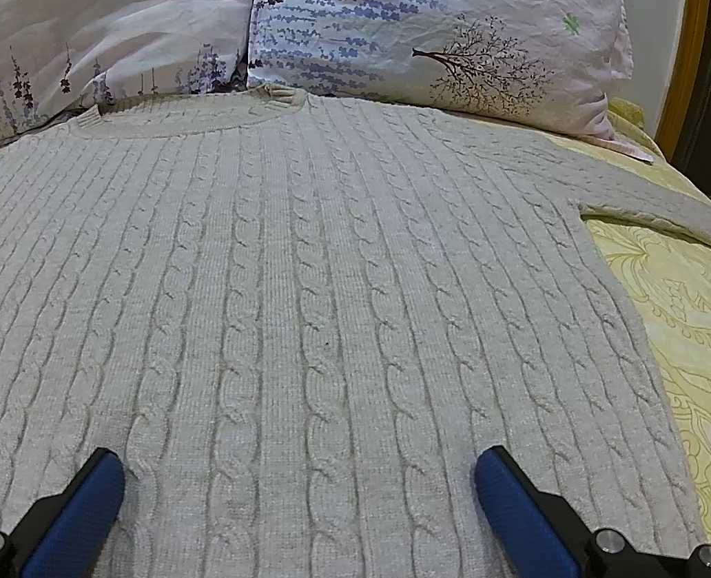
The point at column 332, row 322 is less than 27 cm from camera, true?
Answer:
Yes
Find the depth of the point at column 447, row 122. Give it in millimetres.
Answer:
About 344 mm
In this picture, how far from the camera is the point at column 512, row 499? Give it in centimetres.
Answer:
About 9.1 cm
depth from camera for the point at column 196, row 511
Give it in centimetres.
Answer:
About 9.7 cm
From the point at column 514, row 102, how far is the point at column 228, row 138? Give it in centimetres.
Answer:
About 28.6 cm
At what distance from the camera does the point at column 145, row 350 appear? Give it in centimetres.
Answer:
About 13.9 cm
